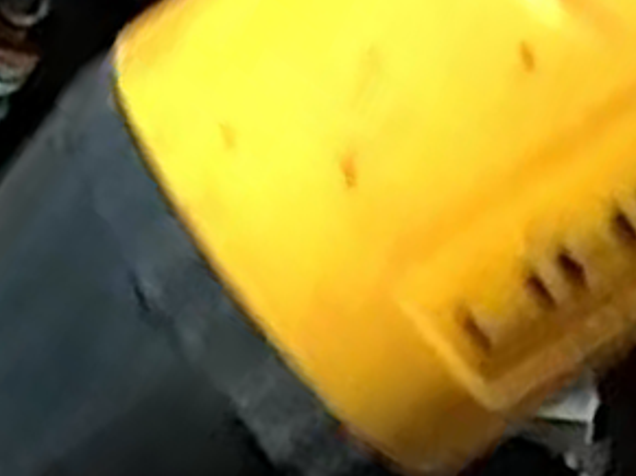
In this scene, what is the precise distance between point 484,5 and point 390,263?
0.03 metres

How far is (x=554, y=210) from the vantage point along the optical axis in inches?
6.28

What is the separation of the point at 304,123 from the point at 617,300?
3.6 cm

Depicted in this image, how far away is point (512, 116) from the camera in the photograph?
0.514ft

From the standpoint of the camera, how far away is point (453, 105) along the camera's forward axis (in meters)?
0.16

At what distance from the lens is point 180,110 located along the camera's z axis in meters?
0.17

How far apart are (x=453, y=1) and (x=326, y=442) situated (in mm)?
45

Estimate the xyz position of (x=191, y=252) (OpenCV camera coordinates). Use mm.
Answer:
(-12, 1, 162)

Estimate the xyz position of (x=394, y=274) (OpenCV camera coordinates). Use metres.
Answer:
(0.007, 0.003, 0.161)

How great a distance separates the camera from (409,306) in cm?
16.2

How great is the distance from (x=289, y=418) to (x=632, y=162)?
0.136 ft

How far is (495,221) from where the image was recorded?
6.29 inches

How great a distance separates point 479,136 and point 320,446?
1.37 inches

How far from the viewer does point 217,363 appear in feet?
0.53

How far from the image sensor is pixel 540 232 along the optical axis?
0.526 feet

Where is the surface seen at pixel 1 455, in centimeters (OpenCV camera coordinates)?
(-3.2, 2.2, 17.4)

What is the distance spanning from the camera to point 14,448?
0.17 meters

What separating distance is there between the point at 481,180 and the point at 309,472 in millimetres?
34
